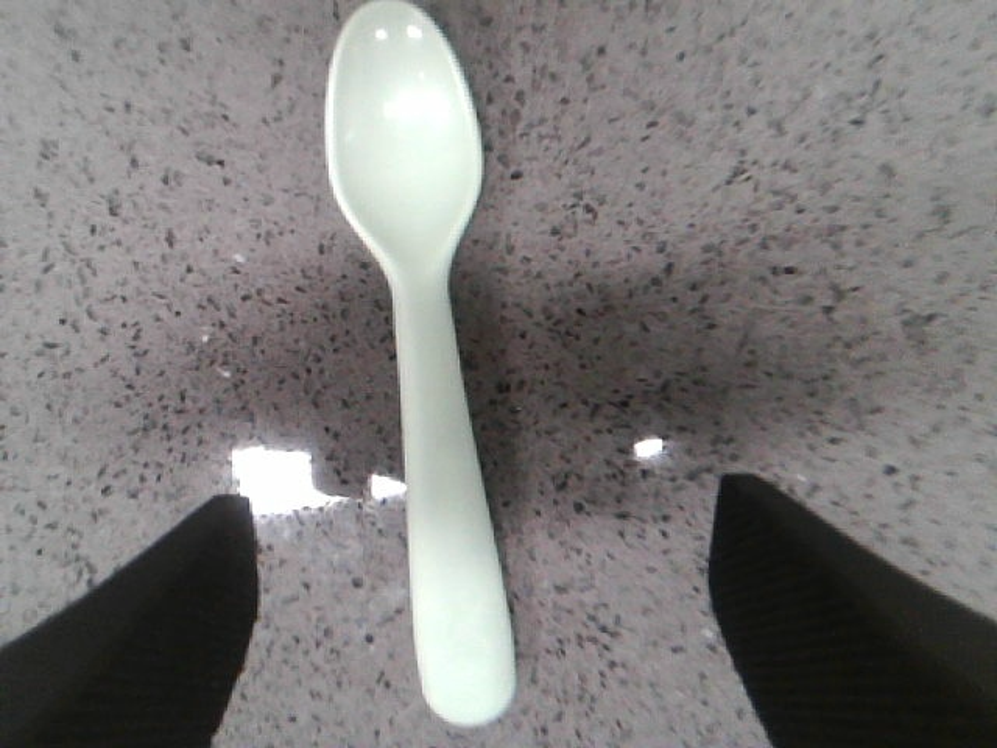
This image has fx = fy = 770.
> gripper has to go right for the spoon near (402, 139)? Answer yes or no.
no
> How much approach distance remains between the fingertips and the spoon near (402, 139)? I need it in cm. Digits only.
6.3
